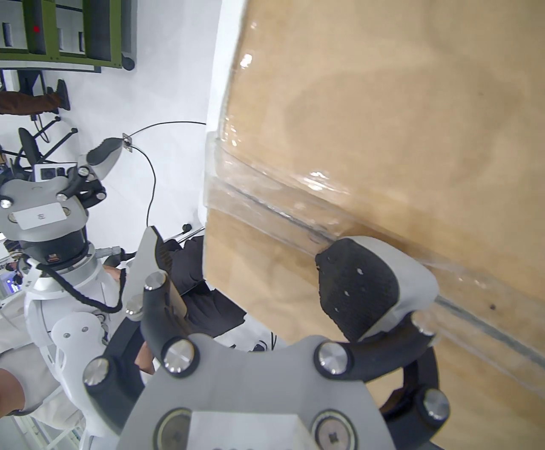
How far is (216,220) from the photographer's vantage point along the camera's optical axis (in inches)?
5.95

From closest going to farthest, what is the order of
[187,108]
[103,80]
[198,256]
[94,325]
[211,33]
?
[94,325], [198,256], [211,33], [187,108], [103,80]

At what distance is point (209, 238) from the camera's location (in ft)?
0.545

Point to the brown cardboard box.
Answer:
[383, 107]

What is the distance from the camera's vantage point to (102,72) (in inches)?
55.32

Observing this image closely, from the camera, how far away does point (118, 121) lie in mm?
1512

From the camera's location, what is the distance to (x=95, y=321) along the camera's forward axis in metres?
0.237

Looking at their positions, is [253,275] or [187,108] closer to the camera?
[253,275]

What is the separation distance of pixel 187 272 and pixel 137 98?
1.270 meters

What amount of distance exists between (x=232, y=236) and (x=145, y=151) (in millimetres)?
1634

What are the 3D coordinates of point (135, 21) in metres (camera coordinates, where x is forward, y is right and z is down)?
(1.067, -0.716, -1.127)

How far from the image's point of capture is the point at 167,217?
1633mm

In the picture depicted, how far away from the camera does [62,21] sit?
1.004m

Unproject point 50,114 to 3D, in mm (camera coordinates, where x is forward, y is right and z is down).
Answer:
(2047, -2284, -1125)

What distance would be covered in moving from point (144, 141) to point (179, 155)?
1.236 ft

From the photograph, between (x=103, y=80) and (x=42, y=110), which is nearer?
(x=103, y=80)

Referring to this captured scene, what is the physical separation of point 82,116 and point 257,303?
2518mm

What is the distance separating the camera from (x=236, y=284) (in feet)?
0.577
